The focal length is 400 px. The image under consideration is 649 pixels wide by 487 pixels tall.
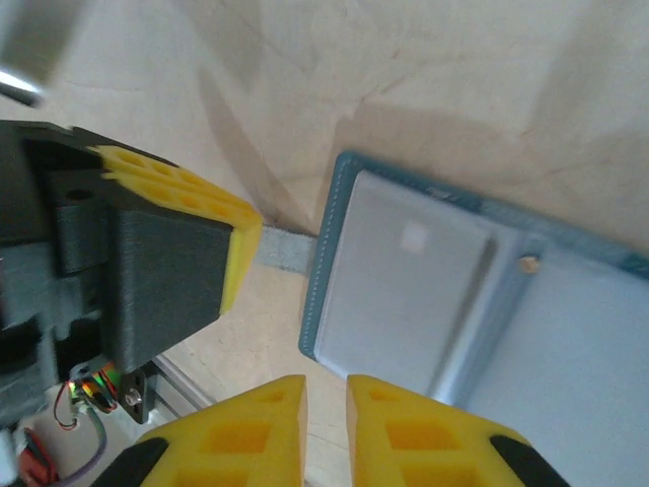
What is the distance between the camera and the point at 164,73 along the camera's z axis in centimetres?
20.4

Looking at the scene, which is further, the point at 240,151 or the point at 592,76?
the point at 240,151

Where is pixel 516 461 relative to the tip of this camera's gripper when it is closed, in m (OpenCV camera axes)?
(0.026, -0.004, -0.037)

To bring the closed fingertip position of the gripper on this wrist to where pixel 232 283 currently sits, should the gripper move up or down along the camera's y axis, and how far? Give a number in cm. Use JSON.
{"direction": "up", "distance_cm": 2.2}

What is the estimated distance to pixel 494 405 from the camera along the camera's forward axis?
141 millimetres

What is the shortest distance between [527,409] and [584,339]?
0.033 m

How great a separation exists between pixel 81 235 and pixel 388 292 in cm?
10.4

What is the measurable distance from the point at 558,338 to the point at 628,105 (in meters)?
0.070

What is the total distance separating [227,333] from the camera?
238 millimetres

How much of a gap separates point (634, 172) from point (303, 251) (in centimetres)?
12.4

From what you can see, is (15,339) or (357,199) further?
(357,199)

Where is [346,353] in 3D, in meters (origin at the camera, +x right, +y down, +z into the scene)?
(0.012, 0.048, 0.176)

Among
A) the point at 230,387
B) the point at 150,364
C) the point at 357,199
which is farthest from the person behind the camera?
the point at 150,364

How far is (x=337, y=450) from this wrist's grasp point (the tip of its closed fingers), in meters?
0.144

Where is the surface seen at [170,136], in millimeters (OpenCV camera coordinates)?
(-81, -59, 216)

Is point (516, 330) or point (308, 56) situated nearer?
point (516, 330)

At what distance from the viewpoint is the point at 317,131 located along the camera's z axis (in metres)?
0.163

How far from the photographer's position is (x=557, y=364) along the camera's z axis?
0.412 ft

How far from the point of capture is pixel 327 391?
205 mm

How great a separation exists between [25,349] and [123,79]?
0.191 m

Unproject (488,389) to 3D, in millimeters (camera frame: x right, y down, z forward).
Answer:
(60, 51, 141)

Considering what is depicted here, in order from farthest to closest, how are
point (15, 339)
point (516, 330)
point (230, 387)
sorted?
1. point (230, 387)
2. point (516, 330)
3. point (15, 339)

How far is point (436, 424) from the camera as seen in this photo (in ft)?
0.226

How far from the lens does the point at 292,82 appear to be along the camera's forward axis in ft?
0.534

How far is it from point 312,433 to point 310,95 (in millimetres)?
176

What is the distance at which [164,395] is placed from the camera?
31.0 centimetres

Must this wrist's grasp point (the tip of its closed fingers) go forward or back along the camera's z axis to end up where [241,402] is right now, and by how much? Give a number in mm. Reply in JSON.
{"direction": "back", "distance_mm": 18}
